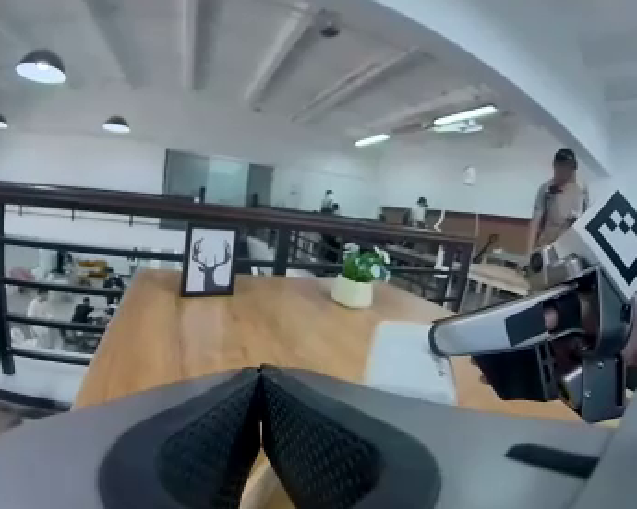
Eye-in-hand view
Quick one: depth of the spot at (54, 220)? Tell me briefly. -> It's roughly 4.13 metres from the lens.
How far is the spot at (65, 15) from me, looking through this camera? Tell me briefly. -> About 1.99 metres from the camera.
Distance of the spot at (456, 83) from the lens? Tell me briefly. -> The depth is 4.02 metres.
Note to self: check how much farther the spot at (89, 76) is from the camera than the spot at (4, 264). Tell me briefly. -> 2.99 metres, approximately.
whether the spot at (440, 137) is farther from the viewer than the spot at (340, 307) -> yes
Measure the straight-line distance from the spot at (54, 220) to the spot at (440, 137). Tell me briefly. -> I'd say 8.35 metres.
